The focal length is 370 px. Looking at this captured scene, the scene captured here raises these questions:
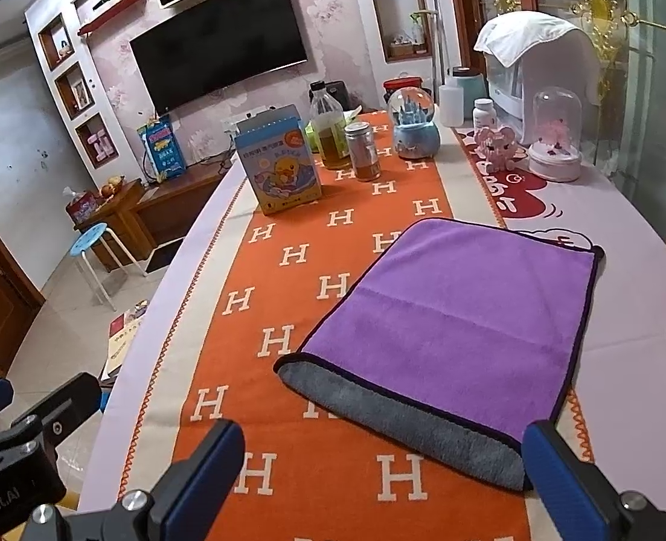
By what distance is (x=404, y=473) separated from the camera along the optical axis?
0.954 ft

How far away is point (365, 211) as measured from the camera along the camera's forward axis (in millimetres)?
636

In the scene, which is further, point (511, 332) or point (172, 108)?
point (172, 108)

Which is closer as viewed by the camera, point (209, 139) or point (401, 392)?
point (401, 392)

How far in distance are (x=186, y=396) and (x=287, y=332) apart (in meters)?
0.158

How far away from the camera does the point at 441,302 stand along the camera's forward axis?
427 mm

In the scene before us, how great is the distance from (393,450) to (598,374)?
228mm

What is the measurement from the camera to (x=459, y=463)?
271 mm

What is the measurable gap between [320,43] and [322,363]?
222.1 cm

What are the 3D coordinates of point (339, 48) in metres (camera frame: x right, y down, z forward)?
(-0.006, -1.391, 2.008)

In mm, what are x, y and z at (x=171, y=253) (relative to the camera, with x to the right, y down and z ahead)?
(-1118, -144, 2394)

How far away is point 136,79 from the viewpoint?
210.2 cm

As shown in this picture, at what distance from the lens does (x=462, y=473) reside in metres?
0.274

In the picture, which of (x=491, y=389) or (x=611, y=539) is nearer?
(x=611, y=539)

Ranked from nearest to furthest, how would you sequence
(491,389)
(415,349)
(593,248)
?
(491,389) → (415,349) → (593,248)

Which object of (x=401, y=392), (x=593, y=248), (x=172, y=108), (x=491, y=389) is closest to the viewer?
(x=491, y=389)

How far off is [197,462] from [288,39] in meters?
2.386

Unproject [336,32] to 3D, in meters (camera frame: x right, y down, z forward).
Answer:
(-0.035, -1.473, 1.940)

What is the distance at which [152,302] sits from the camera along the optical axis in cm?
62.0

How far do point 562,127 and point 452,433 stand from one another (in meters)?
0.572

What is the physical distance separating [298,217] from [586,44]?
2.172 ft

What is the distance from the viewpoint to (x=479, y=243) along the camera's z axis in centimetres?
48.8

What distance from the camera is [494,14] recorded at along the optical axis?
3.825ft
